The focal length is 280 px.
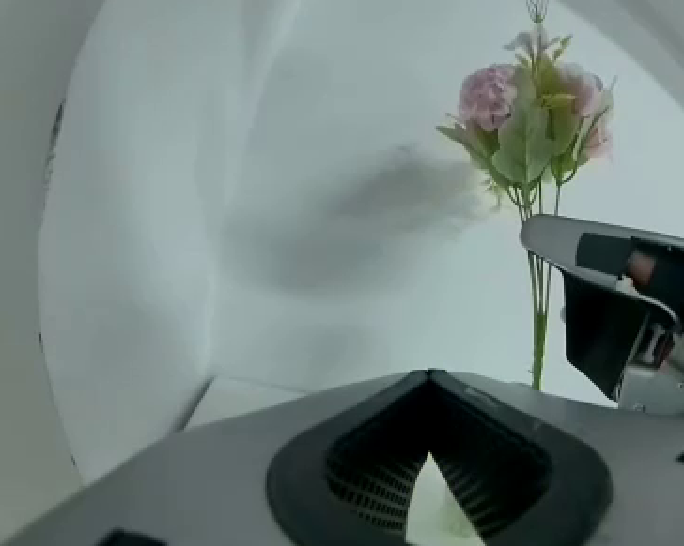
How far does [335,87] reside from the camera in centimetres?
24.2

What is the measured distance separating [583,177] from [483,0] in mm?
256

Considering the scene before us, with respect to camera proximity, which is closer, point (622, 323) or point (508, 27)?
point (622, 323)

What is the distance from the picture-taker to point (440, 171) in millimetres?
262

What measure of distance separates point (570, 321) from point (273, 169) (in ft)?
0.883

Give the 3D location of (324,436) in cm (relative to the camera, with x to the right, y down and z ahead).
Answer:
(-0.6, 4.2, 7.1)

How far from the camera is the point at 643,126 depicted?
0.237 meters

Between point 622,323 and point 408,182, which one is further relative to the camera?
point 408,182

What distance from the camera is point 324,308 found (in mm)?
295

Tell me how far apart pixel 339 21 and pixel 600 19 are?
14.88 inches

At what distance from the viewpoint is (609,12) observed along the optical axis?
187 millimetres

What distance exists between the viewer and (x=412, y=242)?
280 mm

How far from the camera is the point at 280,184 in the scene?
0.266 m

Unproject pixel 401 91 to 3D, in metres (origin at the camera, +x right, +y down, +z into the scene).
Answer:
(0.051, -0.180, 0.242)

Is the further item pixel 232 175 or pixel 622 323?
pixel 232 175

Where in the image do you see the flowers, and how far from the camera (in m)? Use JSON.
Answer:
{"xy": [530, 126], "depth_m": 0.126}

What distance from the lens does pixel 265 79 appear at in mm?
240

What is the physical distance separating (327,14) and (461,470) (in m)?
0.359
